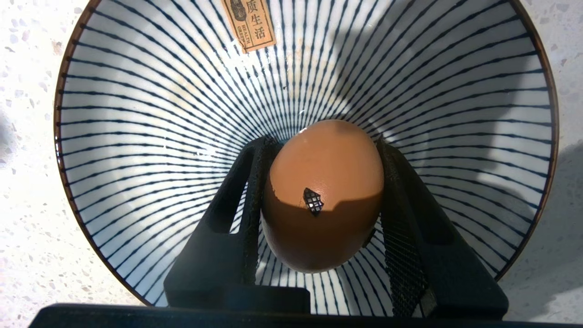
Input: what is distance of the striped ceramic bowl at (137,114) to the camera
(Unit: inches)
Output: ~4.6 in
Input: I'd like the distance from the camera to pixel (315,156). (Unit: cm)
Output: ~8.9 cm
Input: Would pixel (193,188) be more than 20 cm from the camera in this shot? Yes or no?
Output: No
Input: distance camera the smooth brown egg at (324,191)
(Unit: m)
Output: ~0.086 m
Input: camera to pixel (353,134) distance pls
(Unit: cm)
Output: ~9.5 cm
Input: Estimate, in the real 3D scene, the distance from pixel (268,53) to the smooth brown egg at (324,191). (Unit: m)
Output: ~0.060 m
